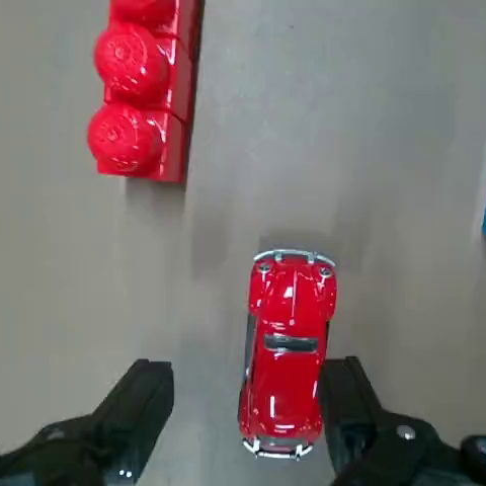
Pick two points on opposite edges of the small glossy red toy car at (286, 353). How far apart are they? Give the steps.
Real size ~ 11.4 cm
Opposite edges: (276, 457), (296, 250)
Size in pixels = sqrt((296 - 276)**2 + (457 - 250)**2) = 208 px
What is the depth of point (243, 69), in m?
0.205
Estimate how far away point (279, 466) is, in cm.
23.4
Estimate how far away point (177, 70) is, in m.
0.175
